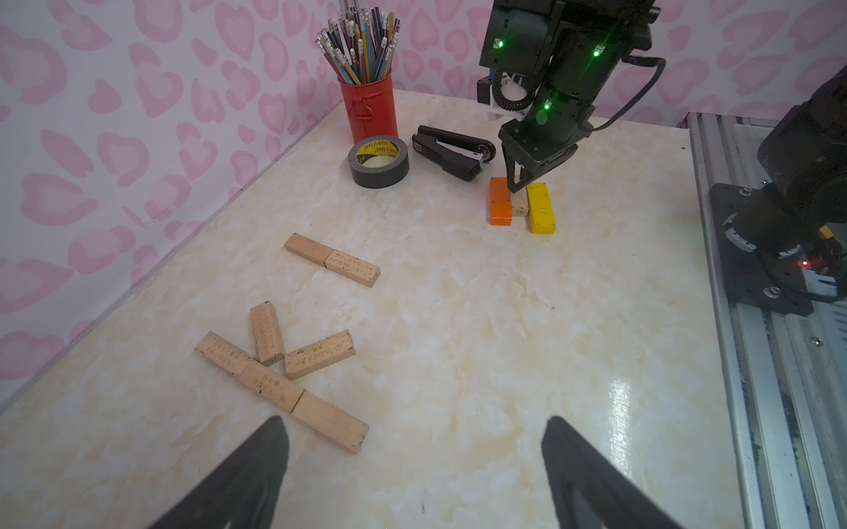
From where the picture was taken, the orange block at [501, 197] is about 443 millimeters away.
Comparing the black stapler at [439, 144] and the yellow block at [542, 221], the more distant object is the black stapler.
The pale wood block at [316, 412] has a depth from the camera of 296 millimeters.
